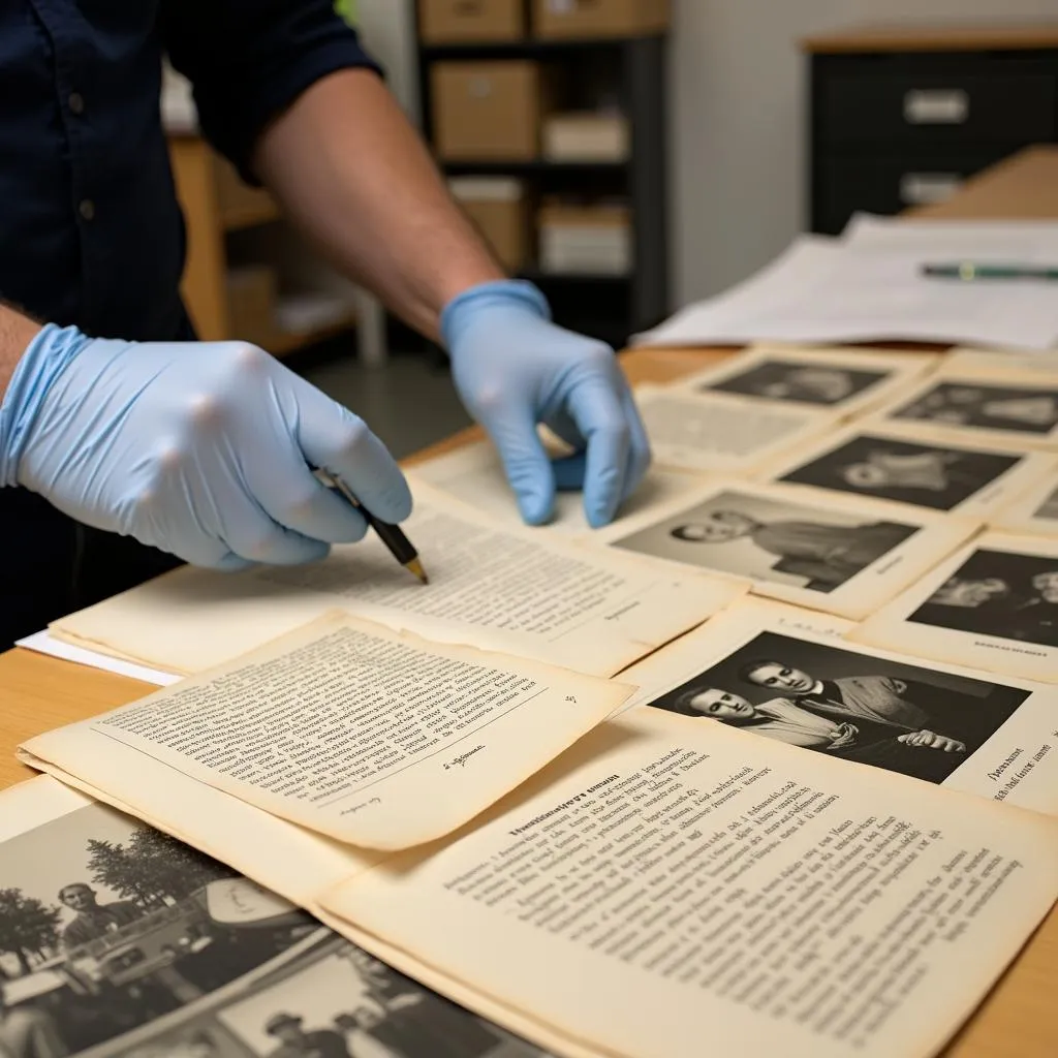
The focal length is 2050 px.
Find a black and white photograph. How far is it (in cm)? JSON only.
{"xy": [847, 705], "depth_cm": 92.9}
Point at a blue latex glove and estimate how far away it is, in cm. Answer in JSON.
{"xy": [549, 395], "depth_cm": 121.9}
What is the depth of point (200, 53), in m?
1.371
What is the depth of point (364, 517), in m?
1.078
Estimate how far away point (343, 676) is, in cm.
94.8
